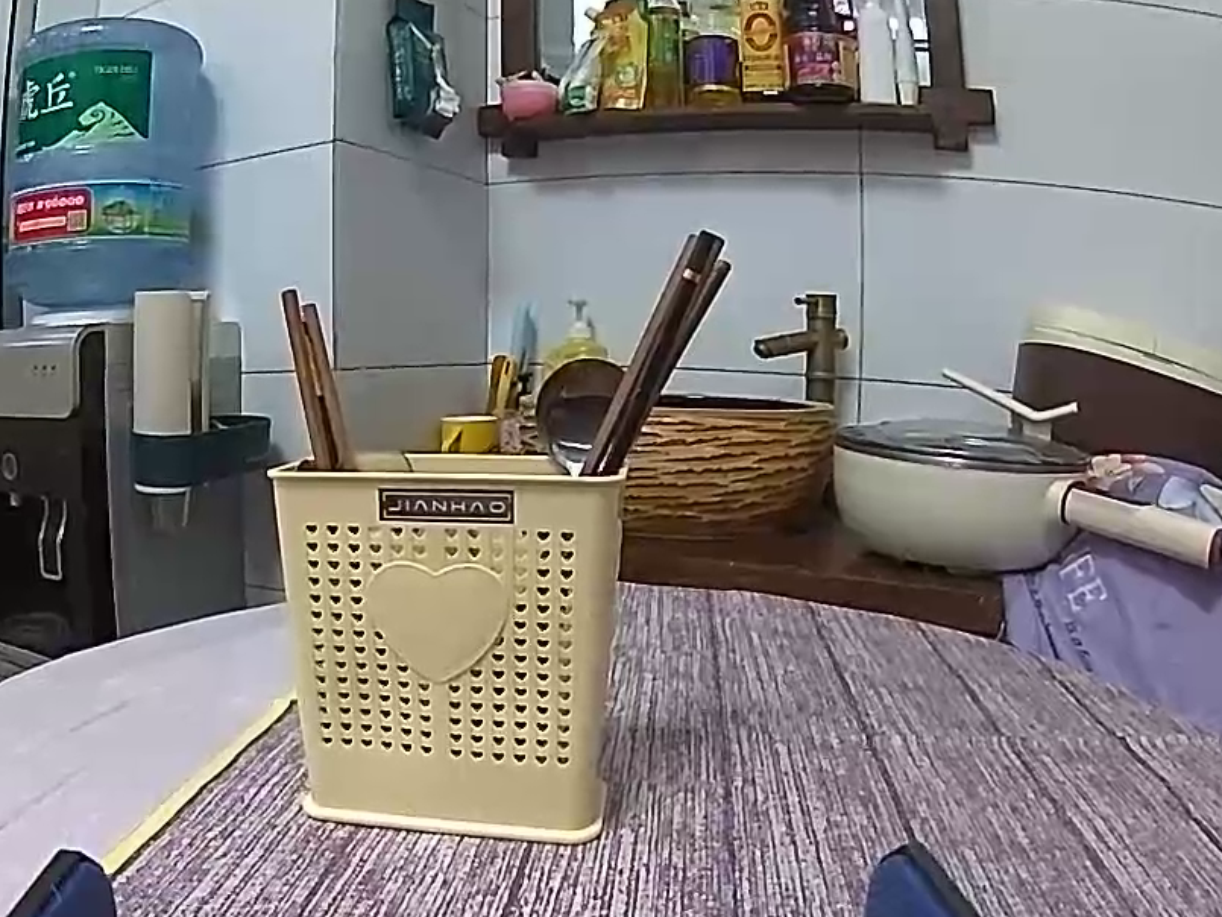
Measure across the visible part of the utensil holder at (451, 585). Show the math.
True size ≈ 13.0 cm
Edge pixels: (294, 633), (609, 653)
Size in pixels = √((609 - 294)² + (653 - 633)²) = 316 px
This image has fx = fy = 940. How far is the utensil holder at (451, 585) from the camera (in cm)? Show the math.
Depth = focal length · true size / size in pixels = 940 · 13.0 / 316 = 38.7 cm
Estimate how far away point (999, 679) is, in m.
0.56
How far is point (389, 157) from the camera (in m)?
1.18
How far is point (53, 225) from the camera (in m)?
1.01
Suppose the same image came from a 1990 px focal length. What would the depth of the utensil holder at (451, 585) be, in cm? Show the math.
Depth = focal length · true size / size in pixels = 1990 · 13.0 / 316 = 81.9 cm
